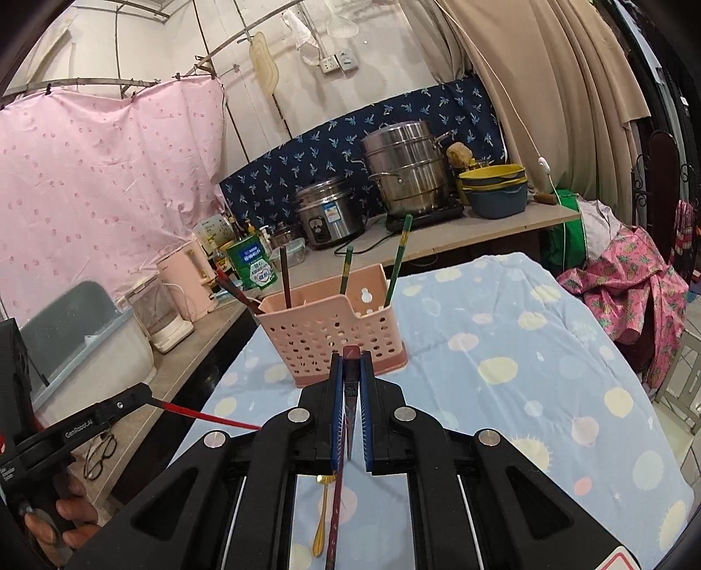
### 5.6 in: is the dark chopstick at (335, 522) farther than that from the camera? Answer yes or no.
yes

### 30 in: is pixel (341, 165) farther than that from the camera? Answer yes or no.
yes

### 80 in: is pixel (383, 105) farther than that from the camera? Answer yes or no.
no

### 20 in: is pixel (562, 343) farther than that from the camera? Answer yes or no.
no

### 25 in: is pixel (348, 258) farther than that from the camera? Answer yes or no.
no

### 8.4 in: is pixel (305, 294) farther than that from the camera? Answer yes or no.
yes

